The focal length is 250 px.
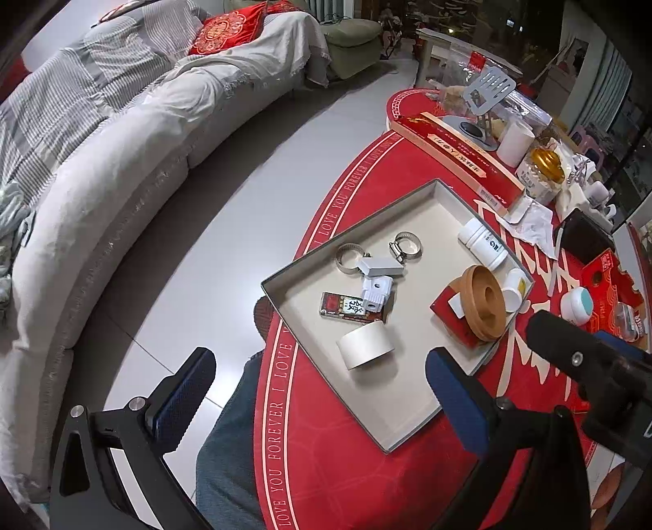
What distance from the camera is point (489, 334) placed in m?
0.203

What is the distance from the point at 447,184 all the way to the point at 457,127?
0.807 ft

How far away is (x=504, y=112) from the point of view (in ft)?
1.280

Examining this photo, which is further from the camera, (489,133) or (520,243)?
(489,133)

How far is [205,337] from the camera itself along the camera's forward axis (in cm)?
68.4

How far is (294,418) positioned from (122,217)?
69.5cm

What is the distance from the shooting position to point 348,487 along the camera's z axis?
189mm

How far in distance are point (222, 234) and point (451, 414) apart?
87.5 centimetres

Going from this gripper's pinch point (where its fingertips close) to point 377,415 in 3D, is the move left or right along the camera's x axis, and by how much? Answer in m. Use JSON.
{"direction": "right", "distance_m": 0.058}

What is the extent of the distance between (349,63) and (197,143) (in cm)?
121.7

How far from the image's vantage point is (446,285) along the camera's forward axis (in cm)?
27.8

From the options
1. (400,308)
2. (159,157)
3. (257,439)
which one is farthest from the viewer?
(159,157)

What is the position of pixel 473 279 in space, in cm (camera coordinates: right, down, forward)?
(15.2, 0.1, 21.4)

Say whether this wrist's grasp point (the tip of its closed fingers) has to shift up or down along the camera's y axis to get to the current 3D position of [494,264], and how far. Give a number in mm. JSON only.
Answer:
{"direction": "up", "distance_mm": 53}

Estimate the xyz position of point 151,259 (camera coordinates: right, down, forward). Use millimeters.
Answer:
(-628, -70, 782)

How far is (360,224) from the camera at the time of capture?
279 millimetres

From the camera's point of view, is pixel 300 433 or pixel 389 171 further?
pixel 389 171

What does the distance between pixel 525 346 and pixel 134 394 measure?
3.245 feet

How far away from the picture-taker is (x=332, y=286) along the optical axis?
0.279m

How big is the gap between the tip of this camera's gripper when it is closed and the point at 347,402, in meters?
0.133

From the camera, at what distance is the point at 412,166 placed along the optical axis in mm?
375

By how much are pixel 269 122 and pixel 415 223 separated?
117.5 cm

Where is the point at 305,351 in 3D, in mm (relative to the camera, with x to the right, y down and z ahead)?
(-14, 68, 227)

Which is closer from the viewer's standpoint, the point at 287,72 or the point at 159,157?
the point at 159,157

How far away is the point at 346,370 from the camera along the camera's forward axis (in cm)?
24.0

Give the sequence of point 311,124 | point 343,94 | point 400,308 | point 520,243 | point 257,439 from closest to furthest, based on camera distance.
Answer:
1. point 257,439
2. point 400,308
3. point 520,243
4. point 311,124
5. point 343,94

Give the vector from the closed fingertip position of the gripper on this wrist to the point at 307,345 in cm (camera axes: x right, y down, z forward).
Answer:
(-1.2, 3.4, 12.1)
